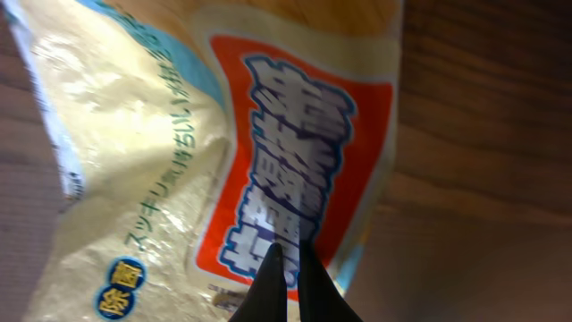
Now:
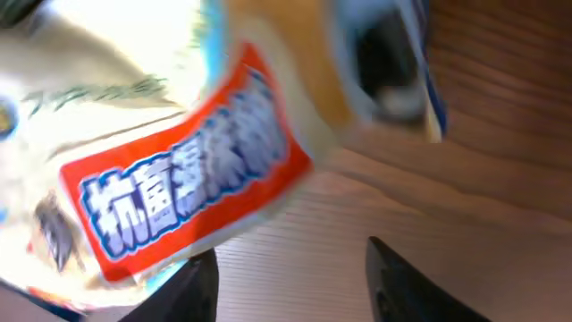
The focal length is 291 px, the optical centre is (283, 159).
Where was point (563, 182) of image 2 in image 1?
[545, 172]
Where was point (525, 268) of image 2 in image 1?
[506, 261]
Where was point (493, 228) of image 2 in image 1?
[473, 223]
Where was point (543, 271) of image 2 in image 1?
[524, 263]
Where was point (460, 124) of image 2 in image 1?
[435, 115]
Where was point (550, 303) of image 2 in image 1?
[530, 293]
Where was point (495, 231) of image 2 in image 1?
[475, 225]
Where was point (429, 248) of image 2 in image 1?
[406, 246]
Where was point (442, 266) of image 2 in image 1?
[421, 263]
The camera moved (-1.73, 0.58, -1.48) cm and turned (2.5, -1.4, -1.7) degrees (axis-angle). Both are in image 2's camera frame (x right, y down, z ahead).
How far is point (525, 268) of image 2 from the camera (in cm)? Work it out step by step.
Match in image 1: (506, 261)
Lens distortion: small
Corrected for the turn = (506, 261) rotated by (-2.5, 1.4, 1.7) degrees = (518, 285)
Shift in y = 285 - 268 = 17 px
Pixels from centre = 285 - 159 = 126 px
Depth = (focal length * move down - pixels from centre * move ahead) / shift = (291 * 0.58 - 126 * (-1.48)) / 17 = (168.78 - (-186.48)) / 17 = 355.26 / 17 = 20.9 cm
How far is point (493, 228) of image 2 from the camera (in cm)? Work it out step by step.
Match in image 1: (473, 223)
Lens distortion: small
Corrected for the turn = (473, 223) rotated by (-2.5, 1.4, 1.7) degrees = (483, 244)
Shift in y = 244 - 228 = 16 px
Pixels from centre = 244 - 159 = 85 px
Depth = (focal length * move down - pixels from centre * move ahead) / shift = (291 * 0.58 - 85 * (-1.48)) / 16 = (168.78 - (-125.8)) / 16 = 294.58 / 16 = 18.4 cm
